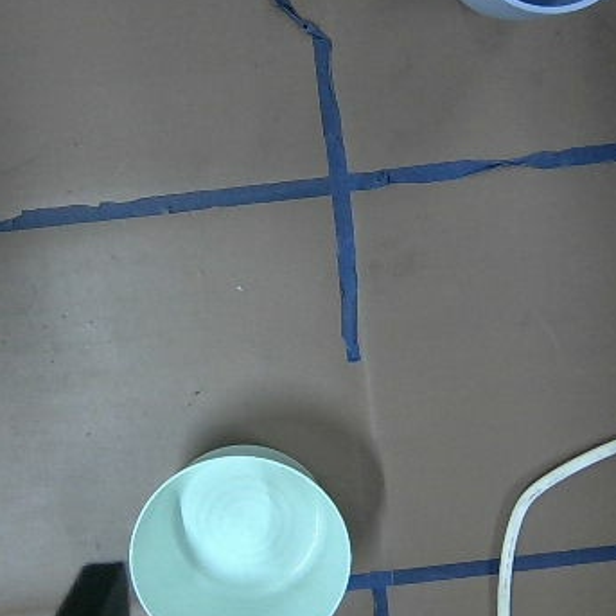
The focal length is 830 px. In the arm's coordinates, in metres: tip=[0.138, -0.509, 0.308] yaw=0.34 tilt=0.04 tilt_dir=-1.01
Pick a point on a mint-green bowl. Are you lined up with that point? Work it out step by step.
Mint-green bowl: pixel (239, 555)
Spot straight below the gripper: (335, 307)
Error right in the image ~ -0.058 m
Error up in the image ~ -0.148 m
Image right, in the arm's axes = (cos(yaw), sin(yaw)) = (cos(0.34), sin(0.34)) = (0.943, 0.333)
Image up, in the arm's axes = (-sin(yaw), cos(yaw)) = (-0.333, 0.943)
Move = error right * image right + error up * image up = -0.058 * (0.943, 0.333) + (-0.148) * (-0.333, 0.943) = (-0.005, -0.159) m
Target = tip + move = (0.138, -0.509) + (-0.005, -0.159) = (0.133, -0.668) m
Distance to move = sqrt((-0.005)**2 + (-0.159)**2) = 0.159 m
Lined up (within 0.02 m)? 0.159 >= 0.02, so no
